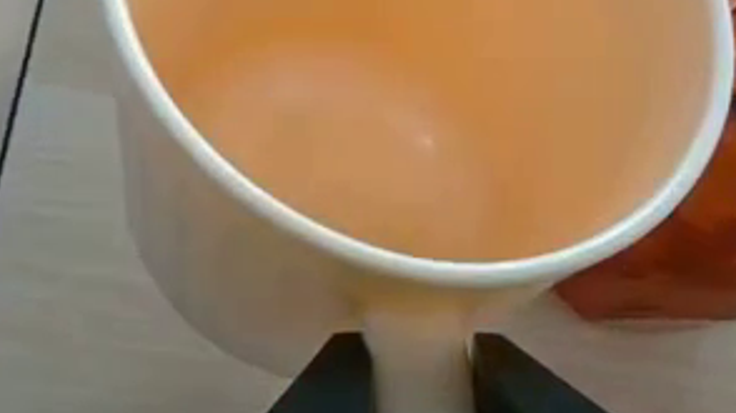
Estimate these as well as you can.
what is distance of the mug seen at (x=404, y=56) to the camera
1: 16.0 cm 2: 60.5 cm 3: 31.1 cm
1
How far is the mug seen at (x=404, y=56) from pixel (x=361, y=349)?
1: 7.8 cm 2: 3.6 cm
1
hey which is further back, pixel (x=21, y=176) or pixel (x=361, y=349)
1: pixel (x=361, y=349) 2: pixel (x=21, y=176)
2
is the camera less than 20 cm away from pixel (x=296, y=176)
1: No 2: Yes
2
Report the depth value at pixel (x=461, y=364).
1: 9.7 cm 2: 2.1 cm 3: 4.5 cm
1
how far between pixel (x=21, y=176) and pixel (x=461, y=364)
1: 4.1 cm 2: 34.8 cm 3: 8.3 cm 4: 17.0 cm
4
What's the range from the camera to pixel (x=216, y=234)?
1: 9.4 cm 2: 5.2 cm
1
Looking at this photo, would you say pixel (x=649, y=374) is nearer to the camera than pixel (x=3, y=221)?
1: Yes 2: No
2
